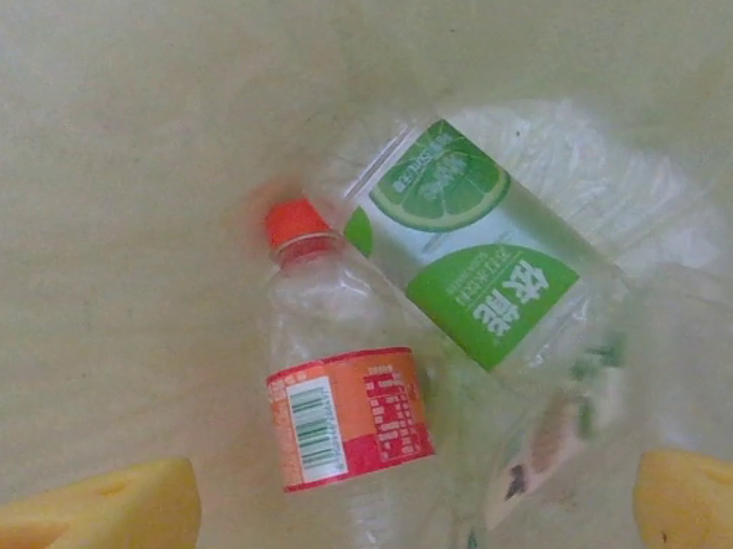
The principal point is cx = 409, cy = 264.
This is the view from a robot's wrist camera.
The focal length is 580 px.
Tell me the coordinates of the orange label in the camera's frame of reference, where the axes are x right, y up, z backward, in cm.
(-2.3, -5.4, -20.0)

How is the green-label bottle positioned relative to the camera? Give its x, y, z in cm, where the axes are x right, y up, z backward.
(2.2, 0.6, -19.7)

